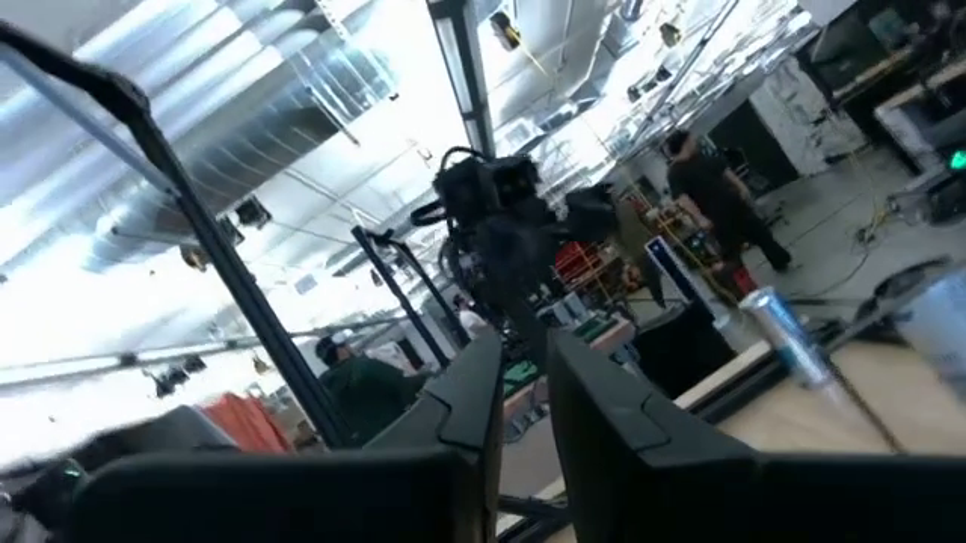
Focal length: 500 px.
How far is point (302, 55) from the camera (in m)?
2.275
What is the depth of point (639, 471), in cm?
6.6
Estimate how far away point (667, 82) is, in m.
4.652
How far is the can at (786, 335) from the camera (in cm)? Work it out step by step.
Actual size ≈ 14.5 cm
Edge pixels: (753, 293), (824, 383)
Size in pixels = sqrt((824 - 753)^2 + (383 - 293)^2) = 115 px
Distance from the camera = focal length * actual size / size in pixels = 500 * 14.5 / 115 = 63.0 cm
